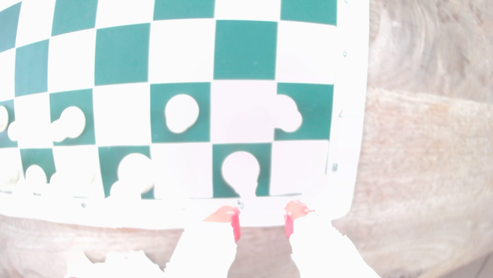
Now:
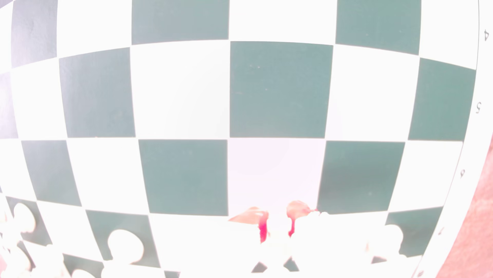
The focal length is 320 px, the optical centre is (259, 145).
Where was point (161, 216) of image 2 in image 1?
[100, 88]
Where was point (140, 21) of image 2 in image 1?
out of view
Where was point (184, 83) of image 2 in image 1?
out of view
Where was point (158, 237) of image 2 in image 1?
[95, 110]
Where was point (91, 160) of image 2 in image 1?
[61, 50]
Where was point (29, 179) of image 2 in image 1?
[13, 80]
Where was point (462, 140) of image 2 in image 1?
[333, 24]
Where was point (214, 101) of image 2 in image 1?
[143, 0]
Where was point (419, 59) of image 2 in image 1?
out of view
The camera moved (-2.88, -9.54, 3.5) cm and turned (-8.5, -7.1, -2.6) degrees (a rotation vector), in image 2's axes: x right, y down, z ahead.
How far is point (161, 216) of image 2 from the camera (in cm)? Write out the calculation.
Same point in image 1: (100, 88)
Lens distortion: too large to triangulate
Depth ≈ 13.4 cm
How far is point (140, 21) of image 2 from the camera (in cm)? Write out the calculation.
Same point in image 1: out of view, so can't triangulate
Depth ≈ 10.0 cm
